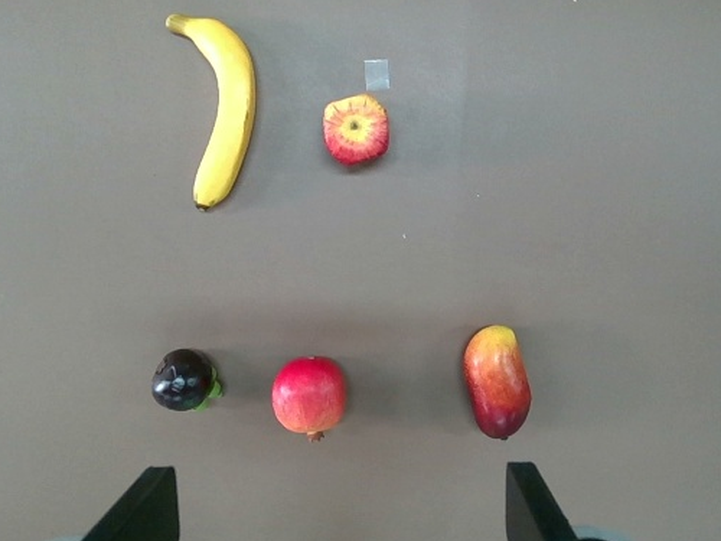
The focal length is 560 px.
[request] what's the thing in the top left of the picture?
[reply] a yellow banana
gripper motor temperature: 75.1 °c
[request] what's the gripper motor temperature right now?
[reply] 75.1 °c
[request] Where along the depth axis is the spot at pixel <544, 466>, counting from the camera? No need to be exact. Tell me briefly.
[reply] Around 63cm.
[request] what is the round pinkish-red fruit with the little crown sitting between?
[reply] the dark eggplant-like item and the red-yellow mango-like fruit
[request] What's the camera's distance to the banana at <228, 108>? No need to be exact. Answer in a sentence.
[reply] I'd say 55cm.
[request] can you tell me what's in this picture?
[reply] several pieces of fruit and a small dark eggplant-like item are spread out on a plain grey-brown surface, with two dark gripper fingers at the bottom edge.
